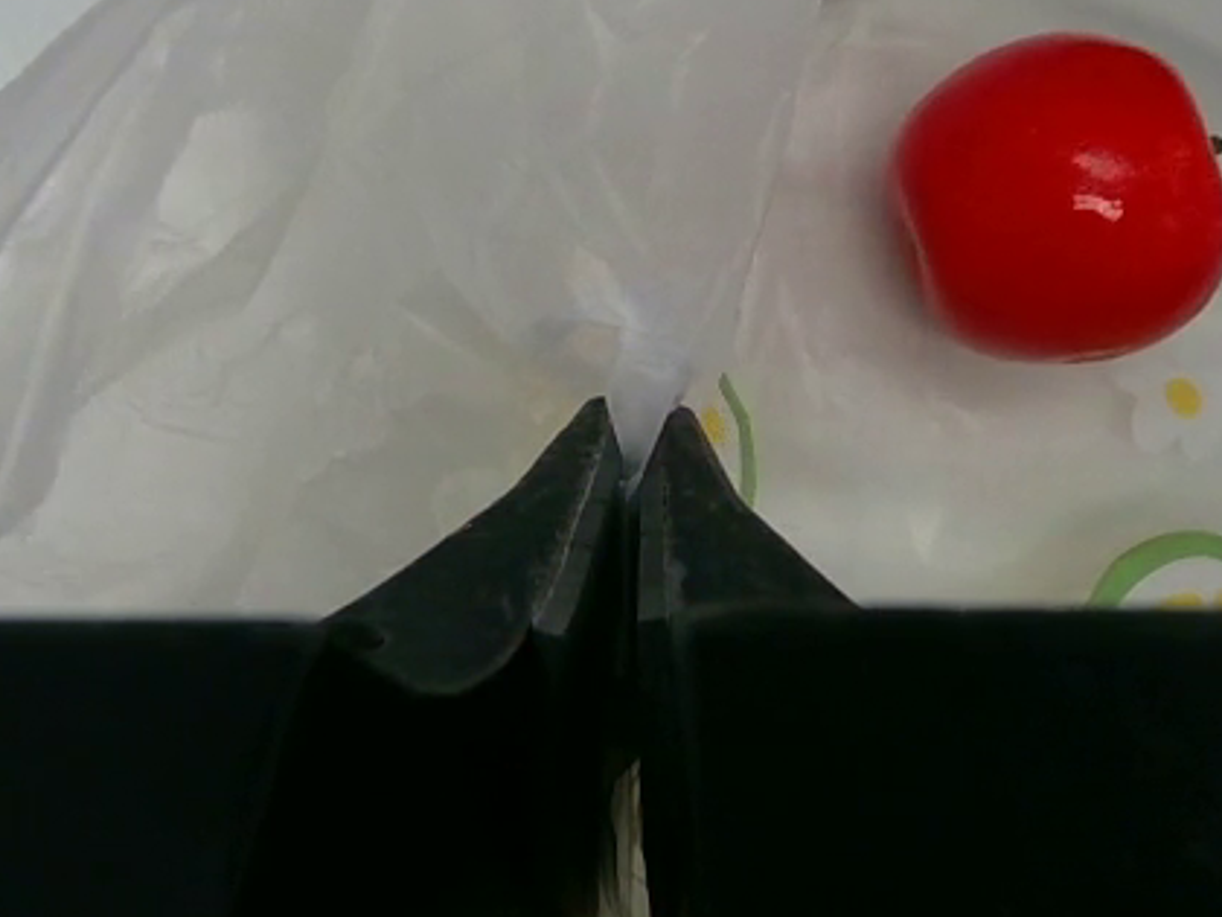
A person stands in front of the camera, facing it. Which of their hands, right or left, is farther from the plastic bag at (347, 164)?
A. right
B. left
B.
Moving the bright red fruit at (1060, 193) which way, right or left, would make it more off-centre in the picture?
A. right
B. left
A.
